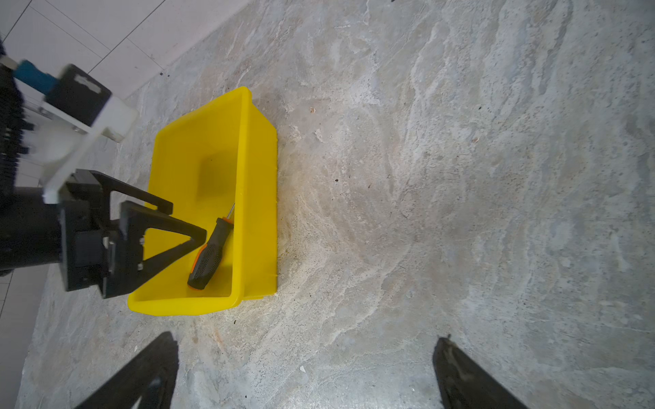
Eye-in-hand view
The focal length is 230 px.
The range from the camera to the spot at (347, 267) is 24.6 centimeters.
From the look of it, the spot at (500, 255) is 19.1 centimeters from the camera.
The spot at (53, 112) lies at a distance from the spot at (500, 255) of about 36.2 centimeters.
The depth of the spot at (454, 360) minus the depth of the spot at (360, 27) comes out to -22.8 centimeters.
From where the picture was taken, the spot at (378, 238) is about 23.9 centimeters away.
